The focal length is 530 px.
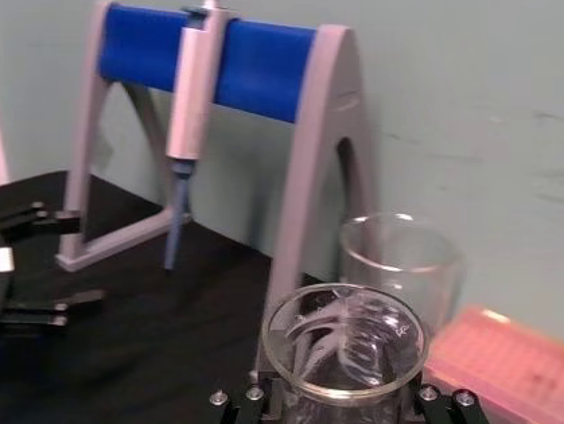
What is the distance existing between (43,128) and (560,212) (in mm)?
796

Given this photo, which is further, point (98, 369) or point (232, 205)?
point (232, 205)

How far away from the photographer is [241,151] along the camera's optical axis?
59.1 centimetres

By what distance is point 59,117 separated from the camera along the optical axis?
837 millimetres

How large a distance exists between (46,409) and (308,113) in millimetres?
289

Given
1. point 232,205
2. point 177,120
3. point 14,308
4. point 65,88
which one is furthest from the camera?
point 65,88

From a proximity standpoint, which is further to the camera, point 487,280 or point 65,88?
point 65,88

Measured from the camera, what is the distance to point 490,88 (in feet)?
1.257

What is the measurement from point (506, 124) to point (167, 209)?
427 mm

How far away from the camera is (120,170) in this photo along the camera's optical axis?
30.43 inches

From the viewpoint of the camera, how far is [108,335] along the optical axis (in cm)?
48.0

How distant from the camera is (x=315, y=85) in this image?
1.175 ft

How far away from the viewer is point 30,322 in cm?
33.5

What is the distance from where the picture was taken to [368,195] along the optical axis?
1.472ft

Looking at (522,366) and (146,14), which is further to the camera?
(146,14)

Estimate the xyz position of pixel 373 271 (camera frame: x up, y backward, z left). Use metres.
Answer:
(-0.042, -0.377, -0.065)

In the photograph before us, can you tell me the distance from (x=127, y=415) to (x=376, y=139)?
0.297 meters

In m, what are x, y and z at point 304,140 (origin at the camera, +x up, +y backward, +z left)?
(0.050, -0.370, -0.016)

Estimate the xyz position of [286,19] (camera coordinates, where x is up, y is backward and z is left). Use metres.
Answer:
(0.181, -0.488, -0.004)

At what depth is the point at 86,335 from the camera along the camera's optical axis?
0.480 metres

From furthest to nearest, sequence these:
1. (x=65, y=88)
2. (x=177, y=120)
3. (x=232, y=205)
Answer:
(x=65, y=88)
(x=232, y=205)
(x=177, y=120)

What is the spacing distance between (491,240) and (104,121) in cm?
56.1
